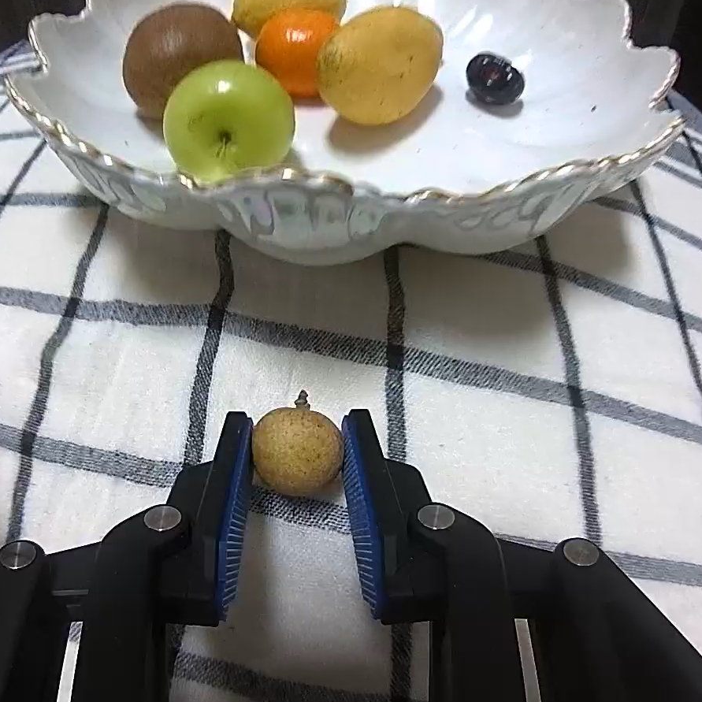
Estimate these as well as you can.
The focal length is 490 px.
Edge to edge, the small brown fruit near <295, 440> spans 2.2 centimetres.
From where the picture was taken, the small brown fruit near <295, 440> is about 11.1 centimetres away.
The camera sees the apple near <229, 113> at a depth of 15.6 centimetres.
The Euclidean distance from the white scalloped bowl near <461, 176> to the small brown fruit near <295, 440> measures 12.9 centimetres.
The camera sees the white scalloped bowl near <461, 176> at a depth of 18.4 centimetres.
